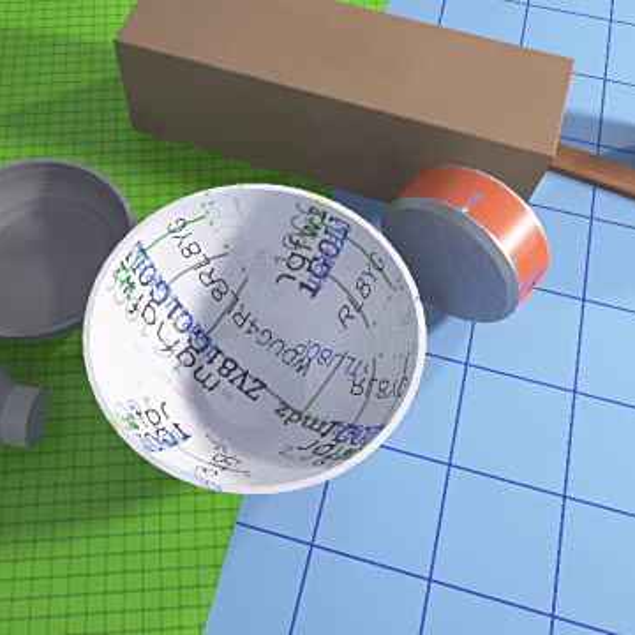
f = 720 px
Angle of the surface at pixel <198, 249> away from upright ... 32 deg
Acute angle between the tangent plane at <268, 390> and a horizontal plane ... 0 deg
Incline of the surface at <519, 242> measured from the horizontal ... 37 deg
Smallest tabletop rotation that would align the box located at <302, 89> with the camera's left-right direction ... 17 deg
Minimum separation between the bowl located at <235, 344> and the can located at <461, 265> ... 0.9 inches
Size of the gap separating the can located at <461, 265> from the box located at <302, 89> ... 0.5 inches
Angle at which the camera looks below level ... 63 deg
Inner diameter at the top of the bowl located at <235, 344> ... 6.0 inches
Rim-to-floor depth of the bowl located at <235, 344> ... 2.7 inches
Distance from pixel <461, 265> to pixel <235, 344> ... 5.1 inches
